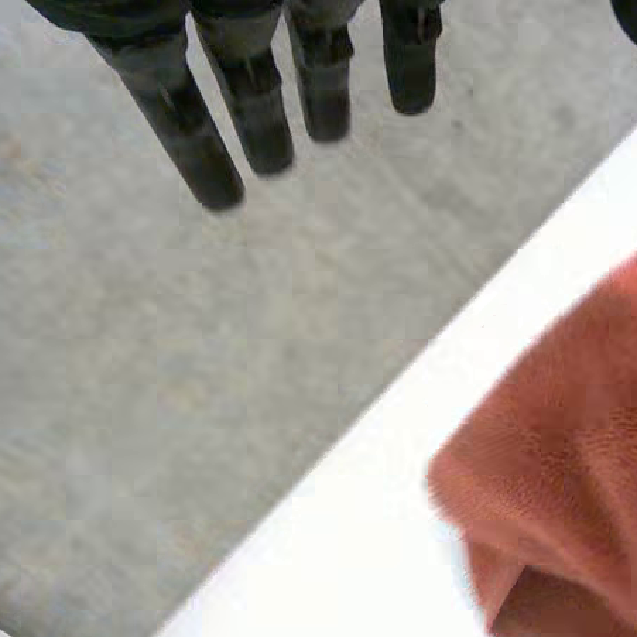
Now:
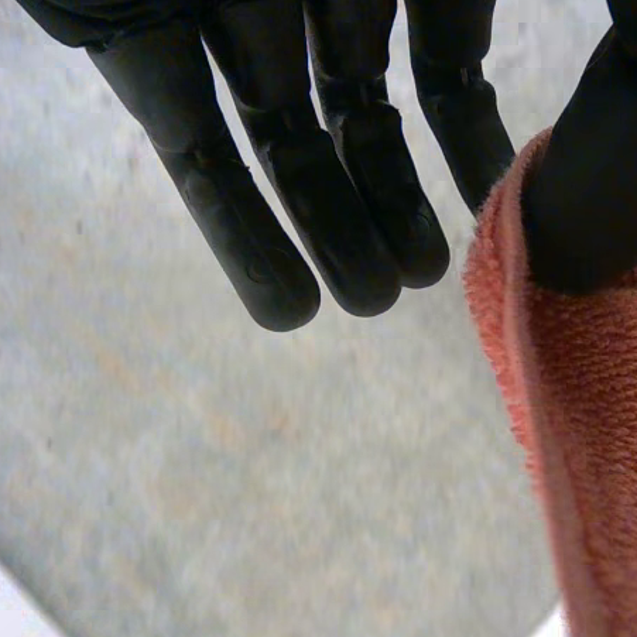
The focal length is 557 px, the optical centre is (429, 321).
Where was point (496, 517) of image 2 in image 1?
[318, 284]
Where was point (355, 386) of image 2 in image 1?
[120, 112]
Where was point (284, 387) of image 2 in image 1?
[11, 108]
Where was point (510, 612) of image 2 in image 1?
[336, 389]
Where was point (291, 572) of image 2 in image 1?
[50, 350]
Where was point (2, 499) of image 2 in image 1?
out of view
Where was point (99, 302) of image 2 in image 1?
out of view
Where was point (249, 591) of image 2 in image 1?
out of view
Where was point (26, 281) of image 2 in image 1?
out of view
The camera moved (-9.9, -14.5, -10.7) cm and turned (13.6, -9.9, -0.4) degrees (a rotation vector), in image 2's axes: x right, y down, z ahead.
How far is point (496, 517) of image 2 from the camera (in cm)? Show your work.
In image 1: (318, 284)
Lens distortion: small
Corrected for the turn = (318, 284) rotated by (-13.6, 9.9, 0.4) degrees = (415, 417)
Parallax in y = 417 − 517 = -100 px
Pixels from centre = 417 − 321 = 96 px
Depth = (focal length × move down − pixels from centre × move ahead) / parallax = (557 × (-14.5) − 96 × (-10.7)) / (-100) = (-8076.5 − (-1027.2)) / (-100) = -7049.3 / (-100) = 70.5 cm
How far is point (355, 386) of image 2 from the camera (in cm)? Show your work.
In image 1: (120, 112)
Lens distortion: small
Corrected for the turn = (120, 112) rotated by (-13.6, 9.9, 0.4) degrees = (250, 261)
Parallax in y = 261 − 386 = -125 px
Pixels from centre = 261 − 321 = -60 px
Depth = (focal length × move down − pixels from centre × move ahead) / parallax = (557 × (-14.5) − (-60) × (-10.7)) / (-125) = (-8076.5 − 642) / (-125) = -8718.5 / (-125) = 69.7 cm
